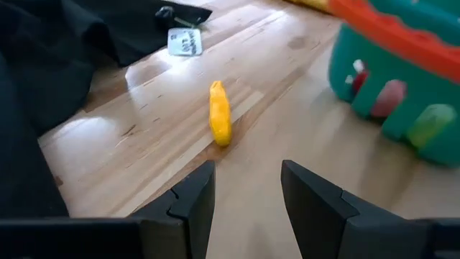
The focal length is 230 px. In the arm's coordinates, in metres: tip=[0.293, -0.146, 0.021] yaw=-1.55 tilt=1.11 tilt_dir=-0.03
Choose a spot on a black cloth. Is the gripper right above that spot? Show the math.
Black cloth: at (54, 31)
Going straight down, the gripper lands at: (243, 206)
Error right in the picture ≈ -0.172 m
Error up in the picture ≈ 0.153 m
Picture right, in the arm's axes = (cos(yaw), sin(yaw)) = (cos(-1.55), sin(-1.55)) = (0.021, -1.000)
Picture up, in the arm's axes = (-sin(yaw), cos(yaw)) = (1.000, 0.021)
Move = error right × picture right + error up × picture up = -0.172 × (0.021, -1.000) + 0.153 × (1.000, 0.021) = (0.149, 0.175) m
Target = tip + move = (0.293, -0.146) + (0.149, 0.175) = (0.442, 0.029) m
Distance to move = √(0.149² + 0.175²) = 0.230 m
Lined up (within 0.02 m)? 0.230 ≥ 0.02, so no
